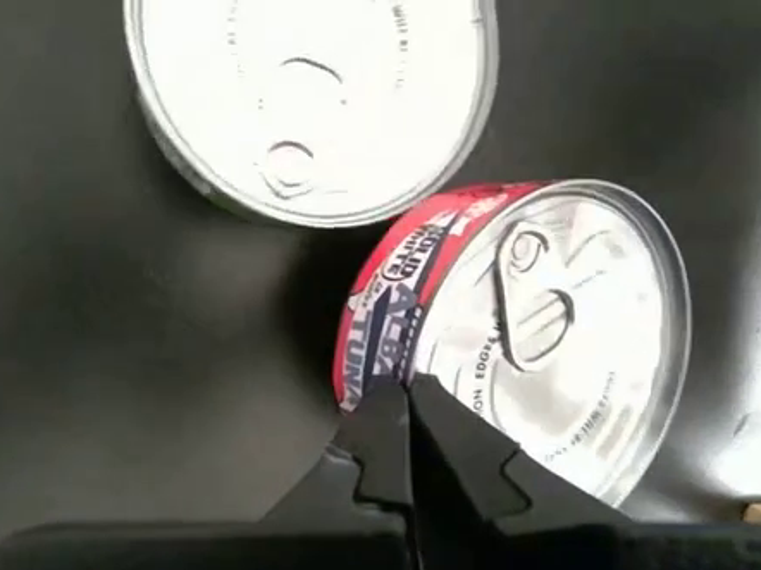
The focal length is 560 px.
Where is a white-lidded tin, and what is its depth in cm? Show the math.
Location: (319, 97)
Edge pixels: (147, 113), (486, 113)
Apparent span = 486 - 147 = 339 px
Real span ~ 8.1 cm
Distance = focal length * real span / apparent span = 560 * 8.1 / 339 = 13.4 cm
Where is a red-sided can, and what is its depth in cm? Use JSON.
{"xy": [517, 300], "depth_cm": 12.5}
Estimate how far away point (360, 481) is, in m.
0.066
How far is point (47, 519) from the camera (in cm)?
14.6
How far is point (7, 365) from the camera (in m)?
0.139
